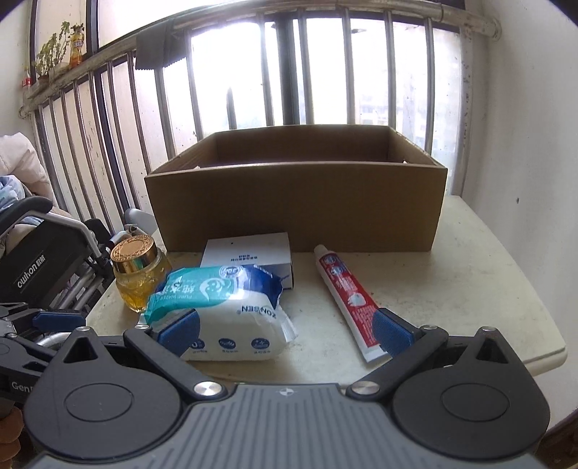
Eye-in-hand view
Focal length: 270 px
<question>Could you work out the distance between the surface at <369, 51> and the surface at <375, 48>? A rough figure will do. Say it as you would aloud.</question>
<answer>one inch</answer>
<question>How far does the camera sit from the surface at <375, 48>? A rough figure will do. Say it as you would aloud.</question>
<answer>twenty-four inches</answer>
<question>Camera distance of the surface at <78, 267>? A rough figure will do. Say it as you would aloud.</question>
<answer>twenty inches</answer>
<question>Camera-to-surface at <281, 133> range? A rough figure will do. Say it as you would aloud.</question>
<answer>twenty-three inches</answer>
